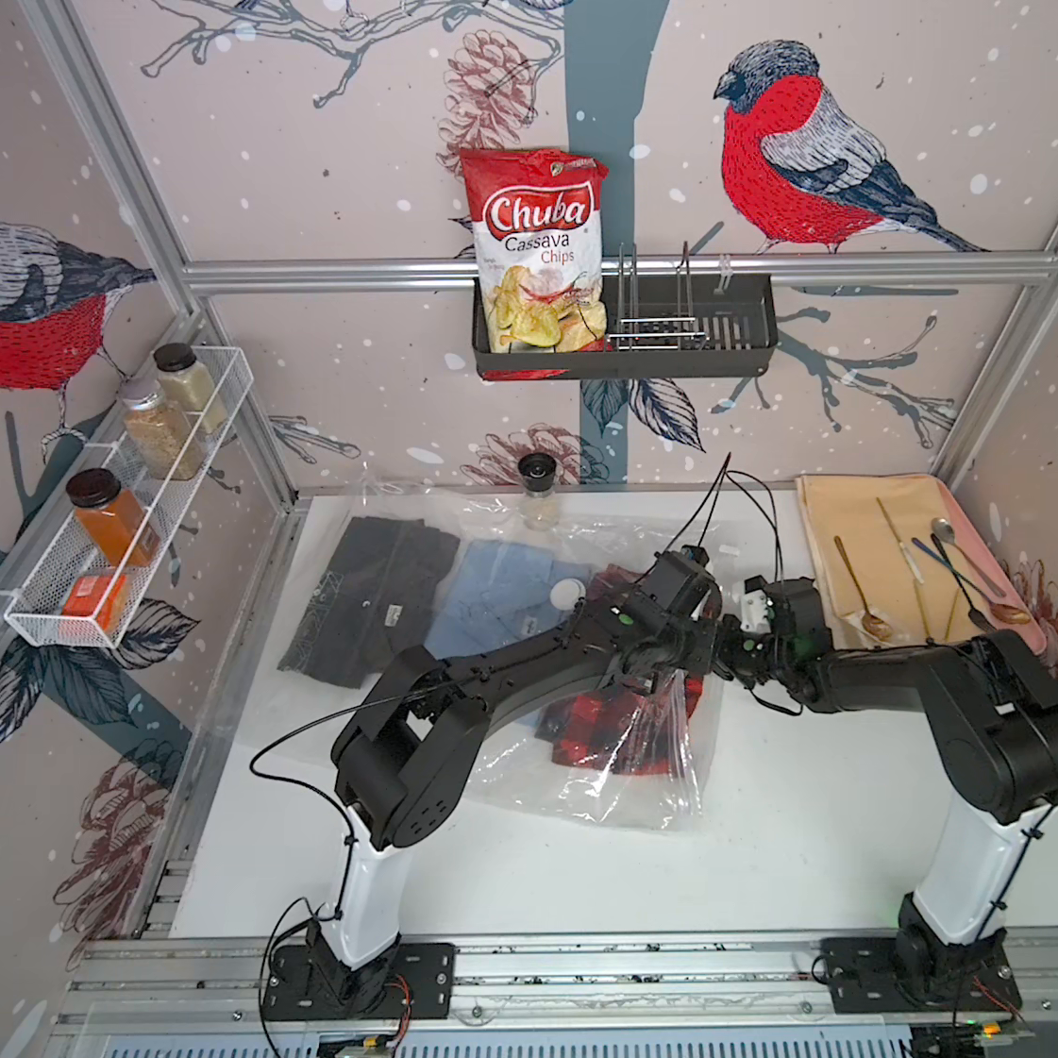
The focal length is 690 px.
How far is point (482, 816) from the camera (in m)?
0.857
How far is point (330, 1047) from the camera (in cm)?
72.2
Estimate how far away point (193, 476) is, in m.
0.819
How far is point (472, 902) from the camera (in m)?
0.820
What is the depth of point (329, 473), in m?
1.262
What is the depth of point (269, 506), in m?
1.257
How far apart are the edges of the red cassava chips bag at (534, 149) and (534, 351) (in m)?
0.233
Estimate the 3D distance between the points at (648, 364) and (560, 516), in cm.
34.8
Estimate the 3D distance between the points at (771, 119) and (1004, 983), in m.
1.028
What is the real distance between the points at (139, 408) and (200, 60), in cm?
40.8
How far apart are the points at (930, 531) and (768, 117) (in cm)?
69.2
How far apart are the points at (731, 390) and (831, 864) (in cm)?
73.4
